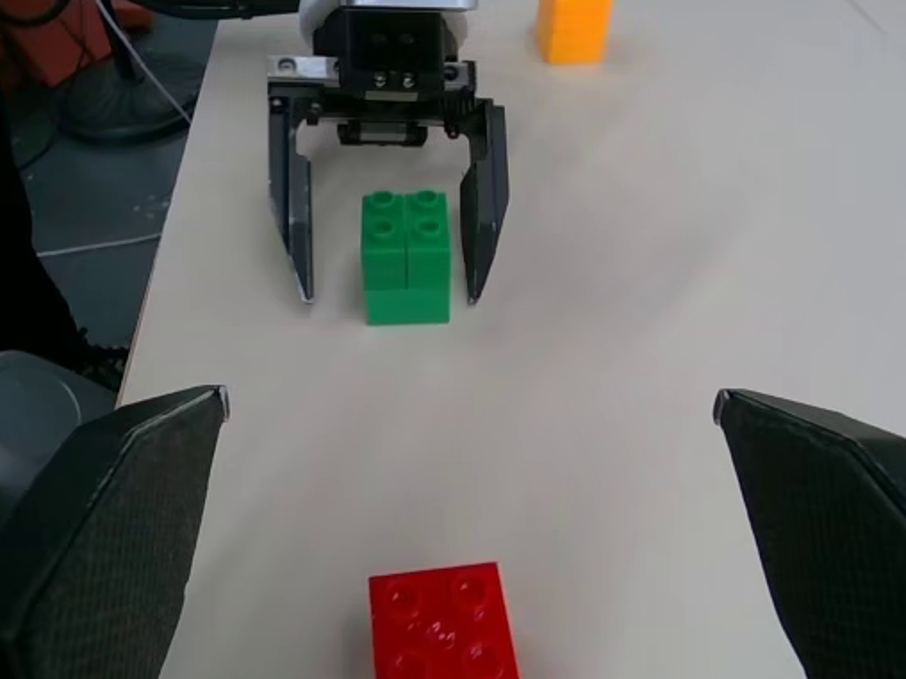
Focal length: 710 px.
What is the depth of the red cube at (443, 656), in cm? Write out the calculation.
Real span ≈ 3.0 cm
Opposite edges: (372, 665), (514, 648)
Apparent span = √((514 - 372)² + (665 - 648)²) = 143 px
Depth = focal length × real span / apparent span = 710 × 3.0 / 143 = 14.9 cm
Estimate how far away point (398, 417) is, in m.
0.232
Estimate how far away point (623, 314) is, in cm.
26.1
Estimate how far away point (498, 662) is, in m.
0.145
